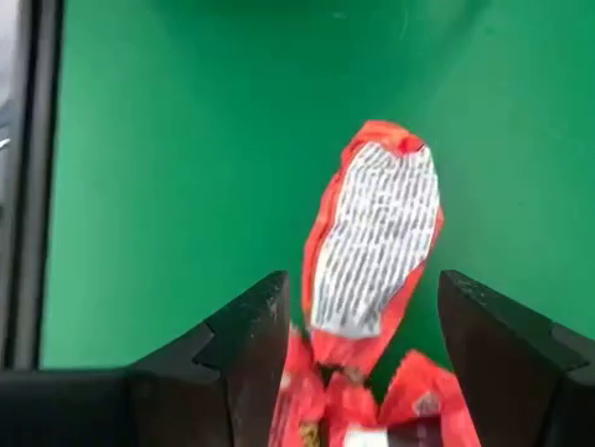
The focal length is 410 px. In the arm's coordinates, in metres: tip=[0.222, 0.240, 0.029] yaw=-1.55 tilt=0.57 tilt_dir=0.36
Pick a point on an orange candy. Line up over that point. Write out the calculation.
Orange candy: pixel (370, 253)
Going straight down, the gripper lands at: (373, 291)
Offset right in the image ~ -0.001 m
Offset up in the image ~ 0.012 m
Image right, in the arm's axes = (cos(yaw), sin(yaw)) = (cos(-1.55), sin(-1.55)) = (0.021, -1.000)
Image up, in the arm's axes = (-sin(yaw), cos(yaw)) = (1.000, 0.021)
Move = offset right * image right + offset up * image up = -0.001 * (0.021, -1.000) + 0.012 * (1.000, 0.021) = (0.012, 0.001) m
New position = tip + move = (0.222, 0.240) + (0.012, 0.001) = (0.234, 0.241) m
Length of the move = sqrt(0.012**2 + 0.001**2) = 0.012 m
Lined up to begin with (within 0.02 m)? 0.012 < 0.02, so yes
